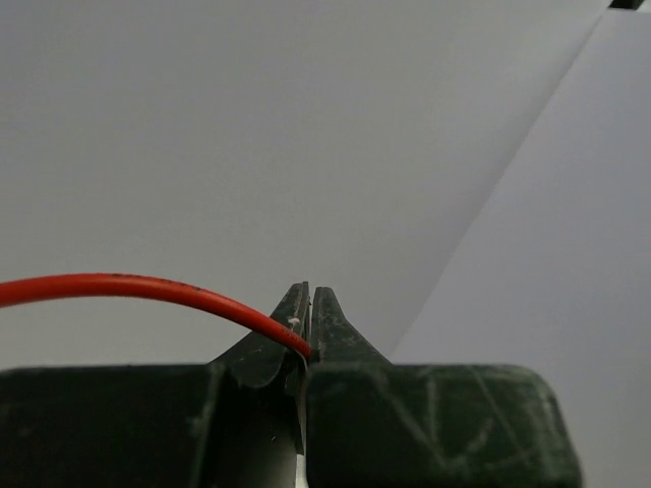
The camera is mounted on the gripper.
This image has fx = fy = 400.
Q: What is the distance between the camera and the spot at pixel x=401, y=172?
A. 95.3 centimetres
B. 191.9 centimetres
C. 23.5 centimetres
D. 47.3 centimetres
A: D
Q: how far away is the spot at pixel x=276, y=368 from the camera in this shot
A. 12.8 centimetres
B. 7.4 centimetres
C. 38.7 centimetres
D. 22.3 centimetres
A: B
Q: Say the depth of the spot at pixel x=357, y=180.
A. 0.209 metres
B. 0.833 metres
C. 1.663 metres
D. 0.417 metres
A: D
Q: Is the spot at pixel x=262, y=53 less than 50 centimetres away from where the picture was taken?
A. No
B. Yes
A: B
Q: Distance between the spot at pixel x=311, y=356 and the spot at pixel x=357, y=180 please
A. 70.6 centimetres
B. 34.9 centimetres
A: B
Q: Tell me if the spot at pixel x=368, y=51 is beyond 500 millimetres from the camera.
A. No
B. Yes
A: A
